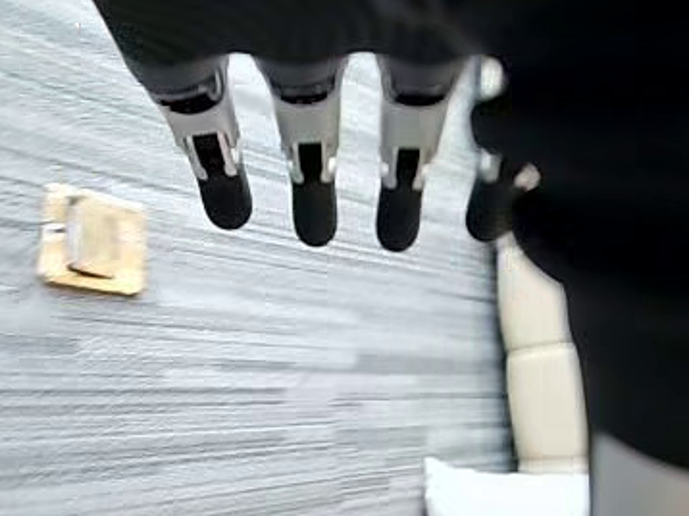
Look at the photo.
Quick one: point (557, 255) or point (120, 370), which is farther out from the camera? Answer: Point (120, 370).
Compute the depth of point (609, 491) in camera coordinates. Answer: ~6.8 cm.
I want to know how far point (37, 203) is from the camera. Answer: ~66.5 cm.
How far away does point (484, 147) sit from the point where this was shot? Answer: ~7.5 cm.
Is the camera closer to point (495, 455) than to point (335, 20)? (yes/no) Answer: No.
